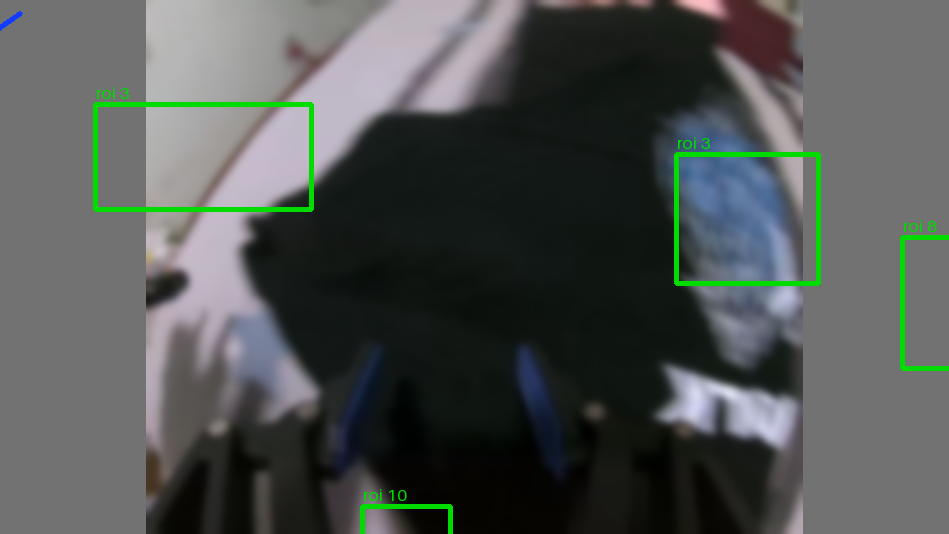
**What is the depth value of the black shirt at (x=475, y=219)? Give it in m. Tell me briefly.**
Maybe 0.232 metres.

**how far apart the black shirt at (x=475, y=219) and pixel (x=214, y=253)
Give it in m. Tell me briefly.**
approx 0.345 metres

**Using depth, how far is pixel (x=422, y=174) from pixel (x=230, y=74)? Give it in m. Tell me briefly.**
Approximately 1.716 metres.

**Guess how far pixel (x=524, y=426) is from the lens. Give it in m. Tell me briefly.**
Approximately 0.162 metres.

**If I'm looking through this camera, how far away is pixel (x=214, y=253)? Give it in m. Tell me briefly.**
That's 0.308 metres.

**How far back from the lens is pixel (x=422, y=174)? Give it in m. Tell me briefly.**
Roughly 0.267 metres from the viewpoint.

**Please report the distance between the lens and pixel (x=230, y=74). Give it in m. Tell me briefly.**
Roughly 1.049 metres from the viewpoint.

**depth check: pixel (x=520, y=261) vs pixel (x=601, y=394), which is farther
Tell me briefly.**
The farther one is pixel (x=520, y=261).

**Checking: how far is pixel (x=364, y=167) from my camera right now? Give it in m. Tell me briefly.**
Somewhere near 0.293 metres.

